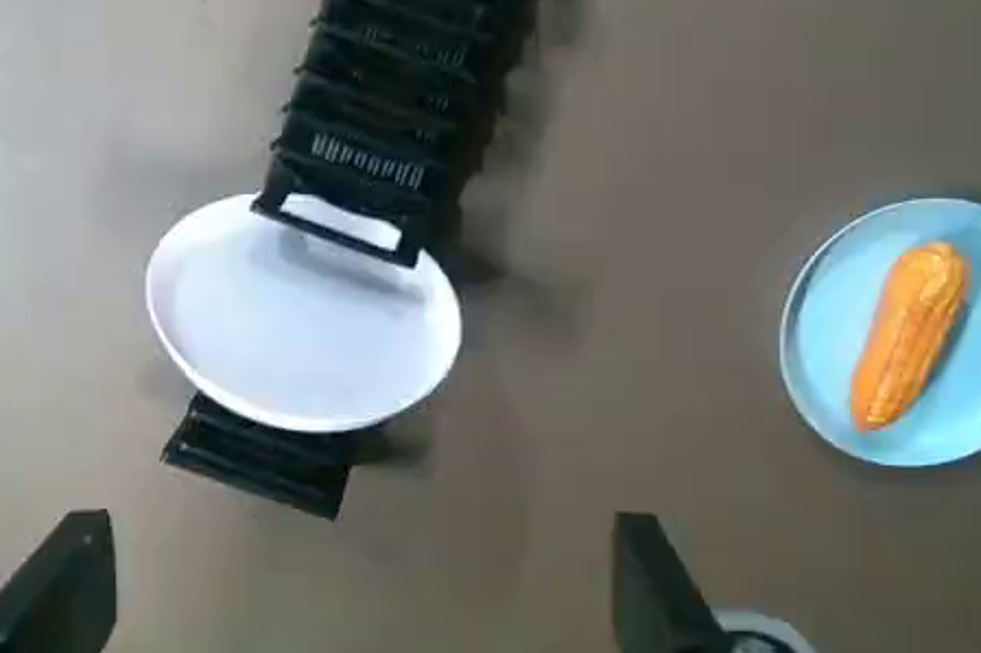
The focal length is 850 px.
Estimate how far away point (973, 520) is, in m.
0.599
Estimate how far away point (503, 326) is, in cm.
59.0
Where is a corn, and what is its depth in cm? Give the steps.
Pixel: (909, 328)
Endpoints: (877, 428), (942, 240)
Apparent size = √((942 − 877)² + (428 − 240)²) = 199 px
Physical size ≈ 13.1 cm
Distance from the camera = focal length × physical size / apparent size = 850 × 13.1 / 199 = 56.0 cm
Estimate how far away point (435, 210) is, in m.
0.548
